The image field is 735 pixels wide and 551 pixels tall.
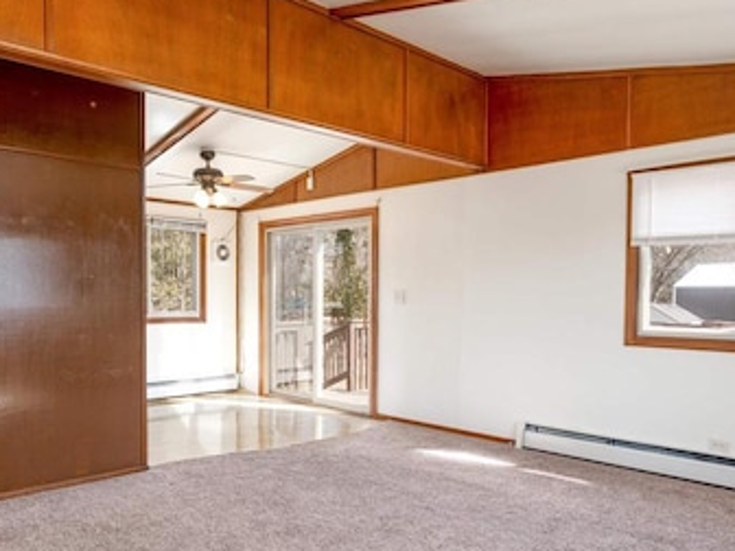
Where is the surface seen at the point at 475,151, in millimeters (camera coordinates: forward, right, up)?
(5680, 885, 1010)

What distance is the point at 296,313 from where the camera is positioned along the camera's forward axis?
810 cm

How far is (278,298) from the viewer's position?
8.24m

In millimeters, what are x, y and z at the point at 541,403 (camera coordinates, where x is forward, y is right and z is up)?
(5495, 1409, -1056)

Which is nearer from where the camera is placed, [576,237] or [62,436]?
[62,436]

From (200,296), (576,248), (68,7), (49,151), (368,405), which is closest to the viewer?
(68,7)

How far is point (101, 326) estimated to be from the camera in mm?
4428

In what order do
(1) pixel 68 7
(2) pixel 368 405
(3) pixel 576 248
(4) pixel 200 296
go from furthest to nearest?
1. (4) pixel 200 296
2. (2) pixel 368 405
3. (3) pixel 576 248
4. (1) pixel 68 7

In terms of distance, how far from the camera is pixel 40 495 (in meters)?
3.98

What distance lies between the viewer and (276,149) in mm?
6778

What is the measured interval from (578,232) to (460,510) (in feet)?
8.23

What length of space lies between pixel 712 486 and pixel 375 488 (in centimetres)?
223

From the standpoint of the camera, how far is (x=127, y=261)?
15.0 ft

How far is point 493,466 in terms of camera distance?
4896 mm

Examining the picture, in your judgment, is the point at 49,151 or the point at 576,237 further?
the point at 576,237

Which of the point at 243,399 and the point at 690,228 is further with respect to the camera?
the point at 243,399

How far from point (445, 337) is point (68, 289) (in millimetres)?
3327

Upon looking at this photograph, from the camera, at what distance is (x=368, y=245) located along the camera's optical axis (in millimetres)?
7052

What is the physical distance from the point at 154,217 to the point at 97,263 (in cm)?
351

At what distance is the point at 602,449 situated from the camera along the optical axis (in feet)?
16.5

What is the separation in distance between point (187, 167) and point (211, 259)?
5.47 ft

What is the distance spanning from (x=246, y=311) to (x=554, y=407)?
4381 mm

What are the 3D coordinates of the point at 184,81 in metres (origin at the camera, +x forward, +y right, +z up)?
(3.43, -0.93, 0.97)
